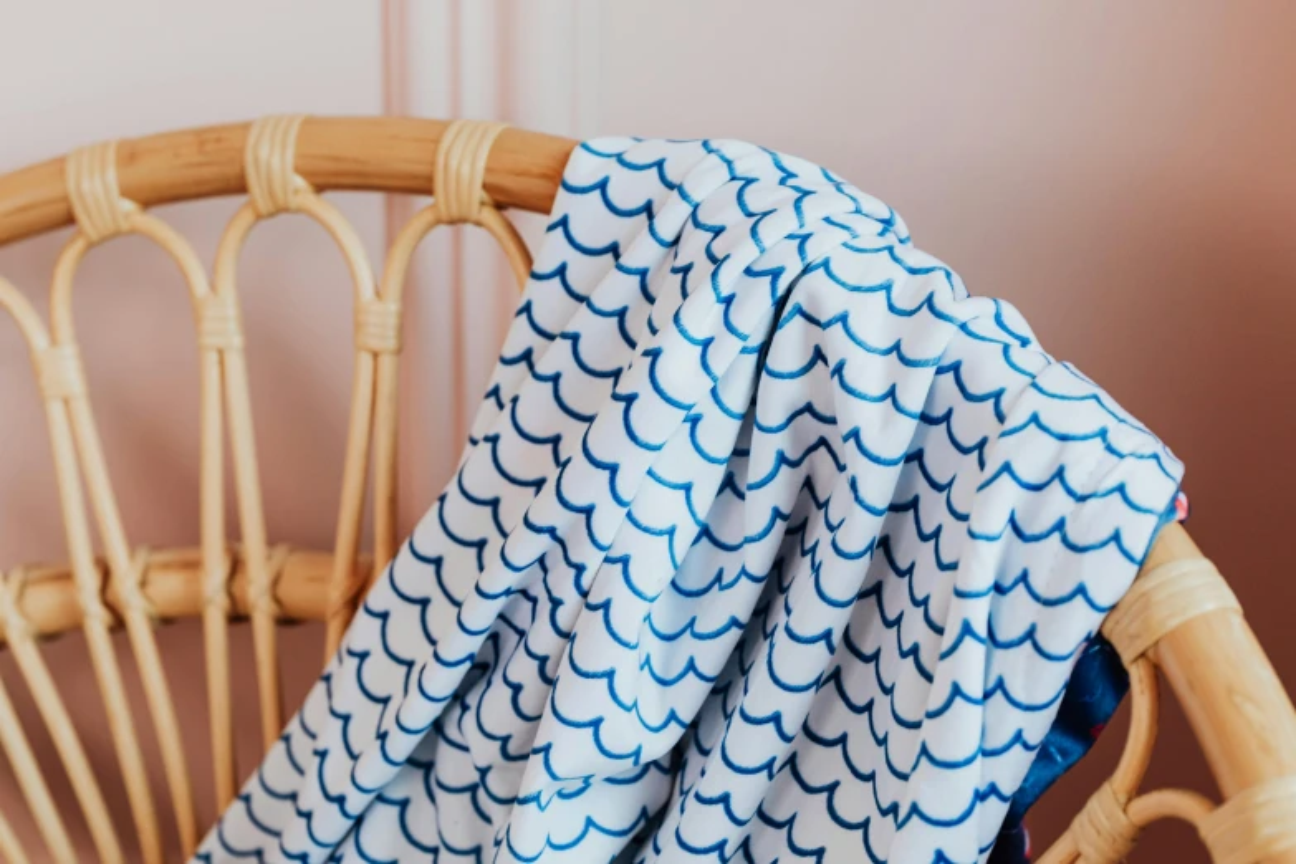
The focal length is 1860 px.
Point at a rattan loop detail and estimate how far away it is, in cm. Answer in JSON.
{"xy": [1166, 604], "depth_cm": 53.8}
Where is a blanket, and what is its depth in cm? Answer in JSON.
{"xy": [727, 556], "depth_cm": 64.6}
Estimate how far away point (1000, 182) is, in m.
0.795
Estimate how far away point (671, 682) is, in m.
0.645
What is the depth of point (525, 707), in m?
0.670
